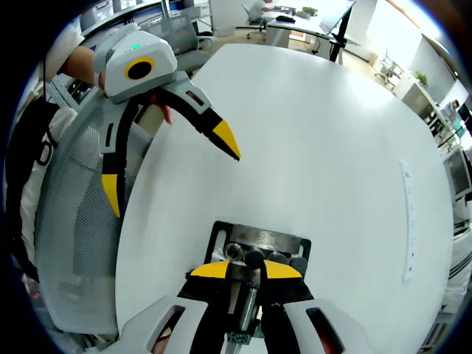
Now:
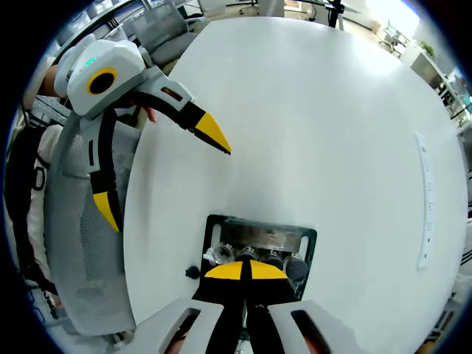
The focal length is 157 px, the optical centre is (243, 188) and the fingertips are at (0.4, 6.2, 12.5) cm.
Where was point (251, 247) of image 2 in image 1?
[257, 248]
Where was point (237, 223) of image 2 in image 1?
[244, 227]
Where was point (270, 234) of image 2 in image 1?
[274, 237]
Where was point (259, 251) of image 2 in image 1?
[265, 252]
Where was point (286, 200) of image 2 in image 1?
[285, 212]
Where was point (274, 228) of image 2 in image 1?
[277, 233]
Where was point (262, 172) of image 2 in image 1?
[264, 183]
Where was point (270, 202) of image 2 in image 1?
[270, 210]
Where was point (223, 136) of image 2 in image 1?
[235, 143]
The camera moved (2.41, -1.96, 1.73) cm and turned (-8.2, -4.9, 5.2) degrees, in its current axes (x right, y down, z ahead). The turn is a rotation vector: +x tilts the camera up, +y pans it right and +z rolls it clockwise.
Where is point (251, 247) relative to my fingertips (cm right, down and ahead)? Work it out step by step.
Match in image 1: (257, 248)
Lens distortion: small
Without the rotation = (257, 248) rotated by (8.2, 4.9, -5.2) degrees = (274, 222)
Parallax in y = 222 - 247 = -25 px
Pixels from centre = 222 - 188 = 34 px
Depth = (focal length * move down - pixels from centre * move ahead) / parallax = (157 * (-1.96) - 34 * 1.73) / (-25) = (-307.72 - 58.82) / (-25) = -366.54 / (-25) = 14.7 cm
Right of the camera ~ 0.7 cm
Down from the camera ~ 5.8 cm
From the fingertips = (right, down, depth) - fingertips = (0.7, 5.8, 14.7) - (0.4, 6.2, 12.5) = (0.3, -0.4, 2.2) cm
Would the fingertips close on that exact spot? no
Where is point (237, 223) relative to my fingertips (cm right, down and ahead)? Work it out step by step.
Match in image 1: (244, 227)
Lens distortion: small
Without the rotation = (244, 227) rotated by (8.2, 4.9, -5.2) degrees = (260, 203)
Parallax in x = 260 - 237 = 23 px
Pixels from centre = 260 - 243 = 17 px
Depth = (focal length * move right - pixels from centre * move ahead) / parallax = (157 * 2.41 - 17 * 1.73) / 23 = (378.37 - 29.41) / 23 = 348.96 / 23 = 15.2 cm
Right of the camera = (x - centre x) * depth / focal length = (237 - 243) * 15.2 / 157 = -0.6 cm
Down from the camera = (y - centre y) * depth / focal length = (223 - 188) * 15.2 / 157 = 3.4 cm
From the fingertips = (right, down, depth) - fingertips = (-0.6, 3.4, 15.2) - (0.4, 6.2, 12.5) = (-1.0, -2.8, 2.7) cm
Would the fingertips close on that exact spot? no
